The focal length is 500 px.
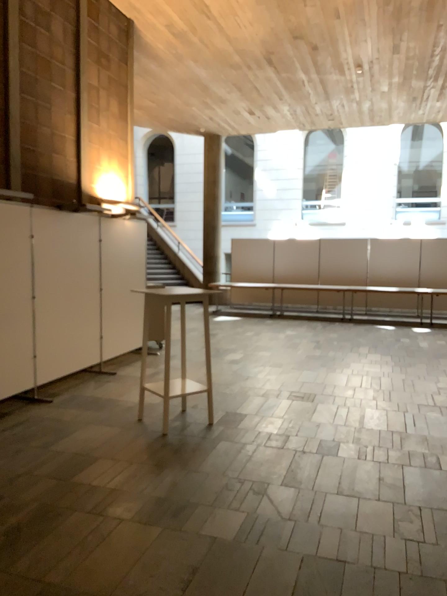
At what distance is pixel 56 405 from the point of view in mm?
4723

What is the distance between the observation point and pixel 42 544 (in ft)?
8.41

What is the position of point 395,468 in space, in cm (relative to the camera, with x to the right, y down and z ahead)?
(122, 124, 351)

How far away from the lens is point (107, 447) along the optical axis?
3.79 metres

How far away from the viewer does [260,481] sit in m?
3.26

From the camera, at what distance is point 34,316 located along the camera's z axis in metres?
4.94

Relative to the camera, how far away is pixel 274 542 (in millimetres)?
2594

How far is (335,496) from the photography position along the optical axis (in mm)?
3088

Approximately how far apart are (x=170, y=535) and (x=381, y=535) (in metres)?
1.13

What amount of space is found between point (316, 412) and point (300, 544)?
2078mm

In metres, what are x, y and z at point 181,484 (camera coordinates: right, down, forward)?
(-0.26, 1.24, 3.21)

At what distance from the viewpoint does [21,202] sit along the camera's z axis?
4.80 meters

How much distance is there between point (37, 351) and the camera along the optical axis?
16.4 ft

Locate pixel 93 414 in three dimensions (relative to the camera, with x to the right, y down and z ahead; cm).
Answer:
(-116, 110, 449)

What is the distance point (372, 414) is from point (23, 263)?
3.57 meters

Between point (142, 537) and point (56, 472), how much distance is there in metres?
1.02

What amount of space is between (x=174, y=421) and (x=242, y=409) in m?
0.66
